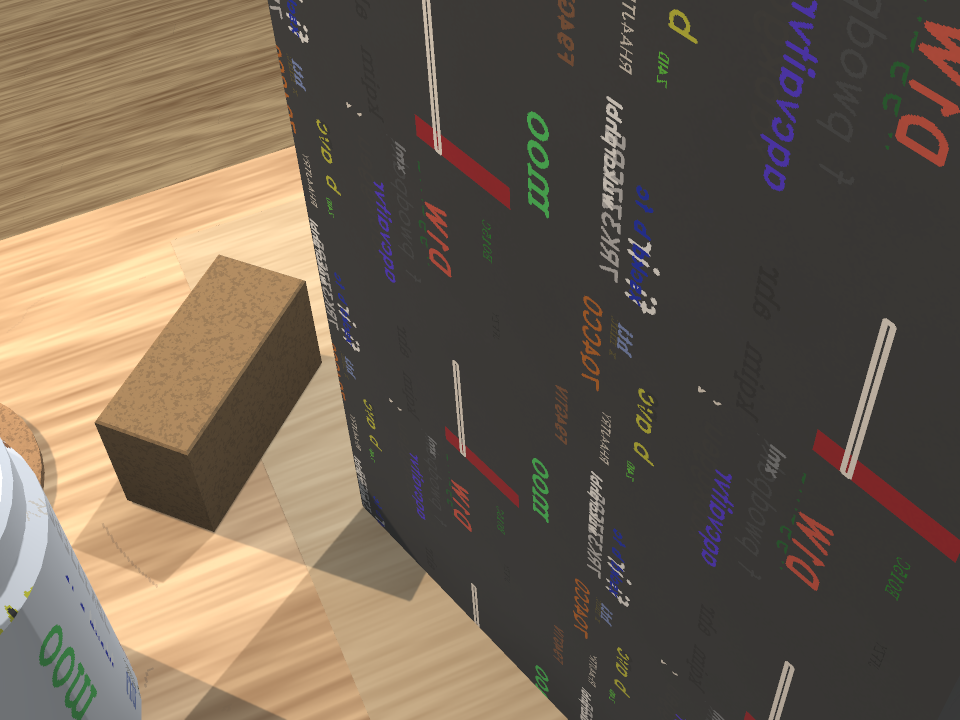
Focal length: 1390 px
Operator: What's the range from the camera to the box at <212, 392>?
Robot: 45.2 cm
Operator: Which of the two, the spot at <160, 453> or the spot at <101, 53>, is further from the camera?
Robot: the spot at <101, 53>
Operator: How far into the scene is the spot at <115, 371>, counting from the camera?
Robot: 52.1 cm
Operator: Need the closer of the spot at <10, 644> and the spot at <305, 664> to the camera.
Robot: the spot at <10, 644>
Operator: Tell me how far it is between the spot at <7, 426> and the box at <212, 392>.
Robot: 9.7 cm
